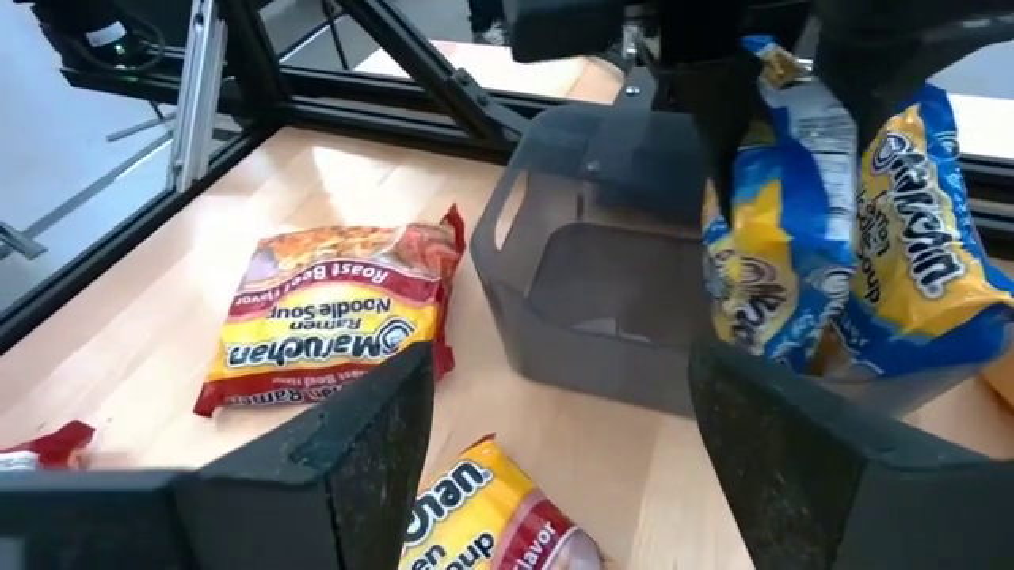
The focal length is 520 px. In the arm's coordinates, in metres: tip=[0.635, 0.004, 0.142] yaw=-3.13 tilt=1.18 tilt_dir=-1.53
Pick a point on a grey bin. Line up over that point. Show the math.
Grey bin: pixel (610, 293)
Where the gripper would land: below the picture
Offset right in the picture ≈ 0.043 m
Offset up in the picture ≈ 0.151 m
Picture right, in the arm's axes = (cos(yaw), sin(yaw)) = (cos(-3.13), sin(-3.13)) = (-1.000, -0.012)
Picture up, in the arm's axes = (-sin(yaw), cos(yaw)) = (0.012, -1.000)
Move = offset right · picture right + offset up · picture up = 0.043 · (-1.000, -0.012) + 0.151 · (0.012, -1.000) = (-0.041, -0.152) m
Target = tip + move = (0.635, 0.004) + (-0.041, -0.152) = (0.594, -0.148) m
Distance to move = √((-0.041)² + (-0.152)²) = 0.157 m
Lined up before moving (within 0.02 m)? 0.157 ≥ 0.02, so no
